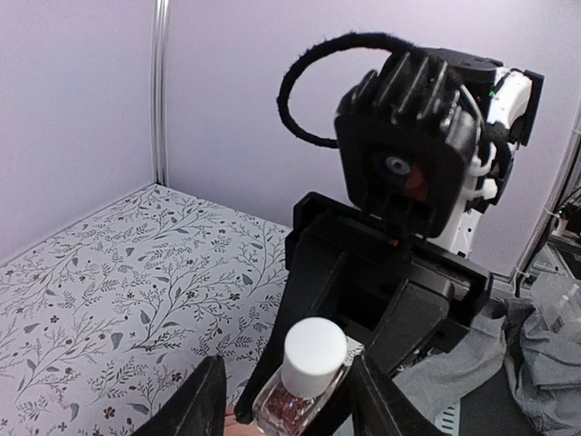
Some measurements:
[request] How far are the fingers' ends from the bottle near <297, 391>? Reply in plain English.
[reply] The gap between the jaw tips and the bottle near <297, 391> is about 1.5 cm.
